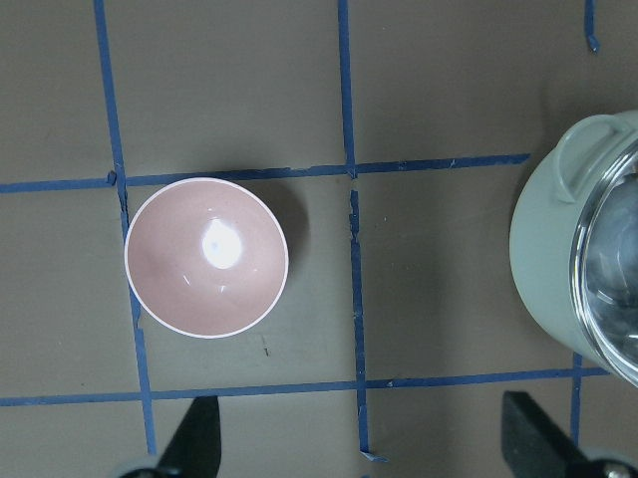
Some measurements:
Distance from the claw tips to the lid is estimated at 39.2 cm.
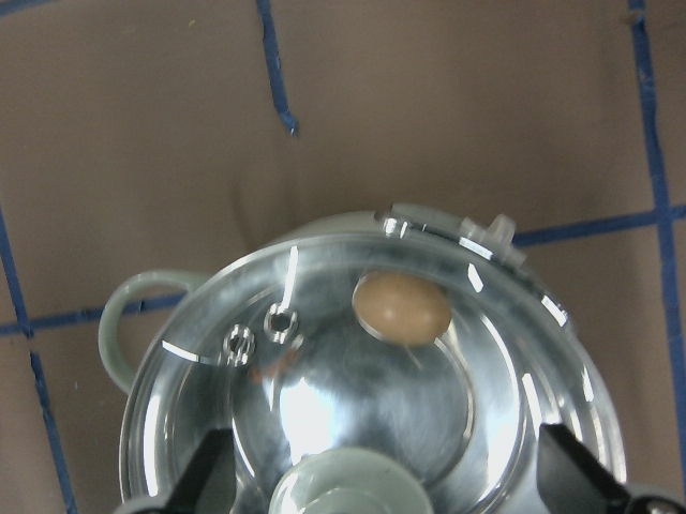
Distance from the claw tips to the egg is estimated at 12.8 cm.
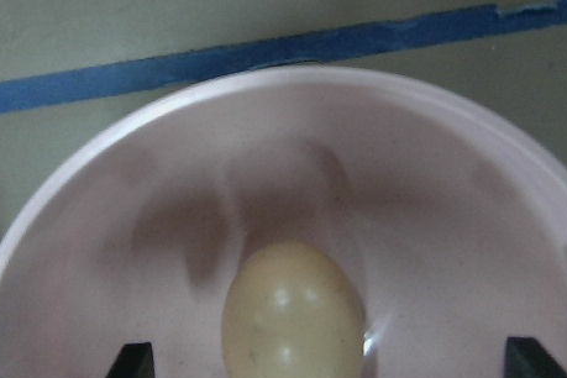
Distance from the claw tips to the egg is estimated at 1.5 cm.
